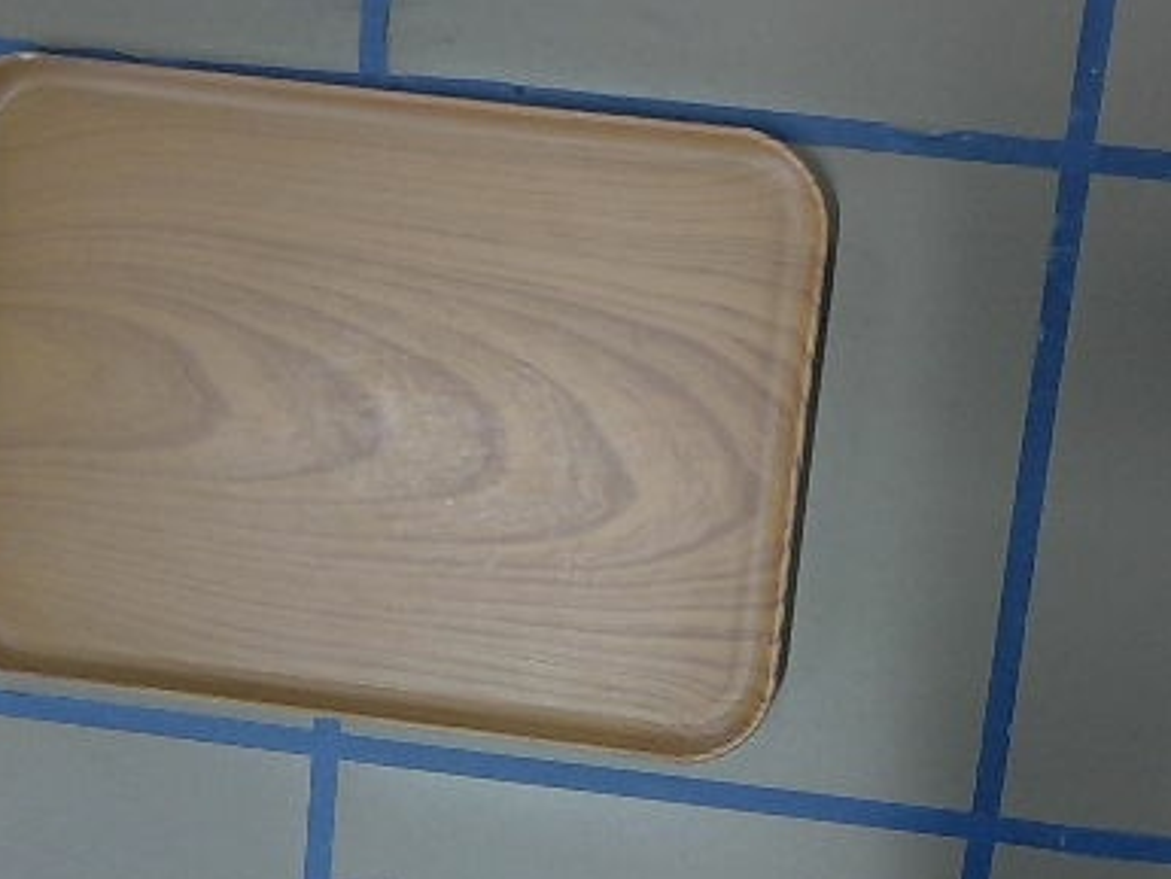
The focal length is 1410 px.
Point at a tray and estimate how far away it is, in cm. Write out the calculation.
Location: (384, 406)
Edges: (331, 707), (397, 96)
Apparent size = √((397 − 331)² + (707 − 96)²) = 615 px
Actual size ≈ 22.3 cm
Depth = focal length × actual size / apparent size = 1410 × 22.3 / 615 = 51.1 cm
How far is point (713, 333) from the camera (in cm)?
49.4
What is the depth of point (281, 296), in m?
0.502
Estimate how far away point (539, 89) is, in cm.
48.7
